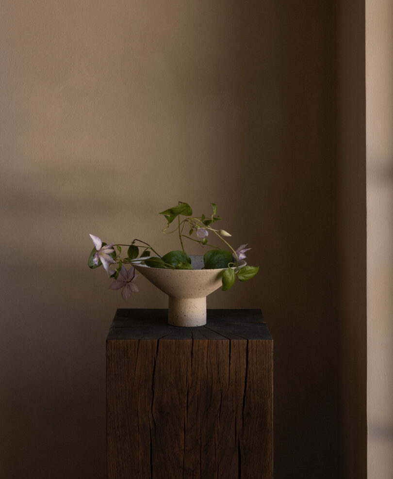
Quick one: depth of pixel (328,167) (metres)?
~1.7 m.
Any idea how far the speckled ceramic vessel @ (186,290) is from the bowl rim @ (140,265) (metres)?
~0.1 m.
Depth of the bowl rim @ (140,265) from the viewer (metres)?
~1.4 m.
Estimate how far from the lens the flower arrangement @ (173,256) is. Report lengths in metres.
~1.4 m.
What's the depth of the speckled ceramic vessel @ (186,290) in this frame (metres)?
~1.4 m.
